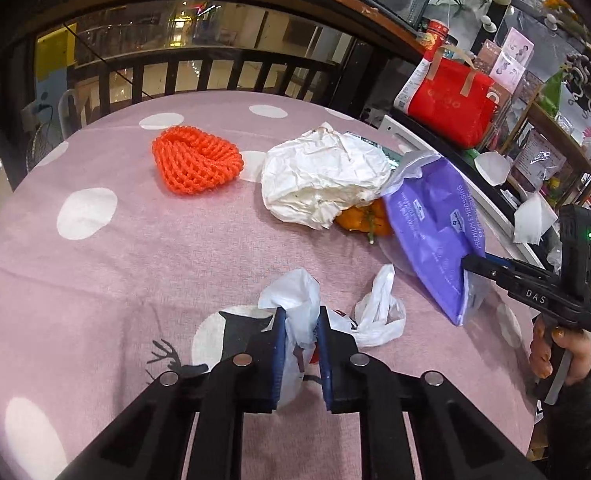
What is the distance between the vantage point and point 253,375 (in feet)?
0.230

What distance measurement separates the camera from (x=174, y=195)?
0.640 ft

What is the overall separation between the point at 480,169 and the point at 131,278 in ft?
2.493

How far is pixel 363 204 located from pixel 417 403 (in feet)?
0.533

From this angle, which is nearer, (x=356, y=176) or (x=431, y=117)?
(x=356, y=176)

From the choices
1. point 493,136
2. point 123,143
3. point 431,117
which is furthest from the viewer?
point 493,136

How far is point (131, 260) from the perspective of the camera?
144mm

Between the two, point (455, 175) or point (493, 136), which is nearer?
point (455, 175)

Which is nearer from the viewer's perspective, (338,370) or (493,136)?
(338,370)

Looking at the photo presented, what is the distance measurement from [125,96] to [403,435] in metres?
1.081

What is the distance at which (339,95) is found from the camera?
1.106m

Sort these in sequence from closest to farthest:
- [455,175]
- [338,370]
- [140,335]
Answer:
[338,370] → [140,335] → [455,175]

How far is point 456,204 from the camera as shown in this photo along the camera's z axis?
7.89 inches

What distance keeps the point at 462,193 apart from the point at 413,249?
80 mm

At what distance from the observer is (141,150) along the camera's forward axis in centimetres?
22.7

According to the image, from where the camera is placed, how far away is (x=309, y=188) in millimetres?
189

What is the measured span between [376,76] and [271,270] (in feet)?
4.093

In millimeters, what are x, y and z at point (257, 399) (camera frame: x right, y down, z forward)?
(-12, 48, 61)

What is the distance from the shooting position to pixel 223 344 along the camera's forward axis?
12.9 cm

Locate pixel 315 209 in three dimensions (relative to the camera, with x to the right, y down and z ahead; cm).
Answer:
(1.5, -2.4, 18.9)

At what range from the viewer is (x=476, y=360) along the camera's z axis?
0.533 feet

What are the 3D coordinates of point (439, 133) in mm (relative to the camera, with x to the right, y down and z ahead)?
(426, -326, 582)

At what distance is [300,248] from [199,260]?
0.079 meters
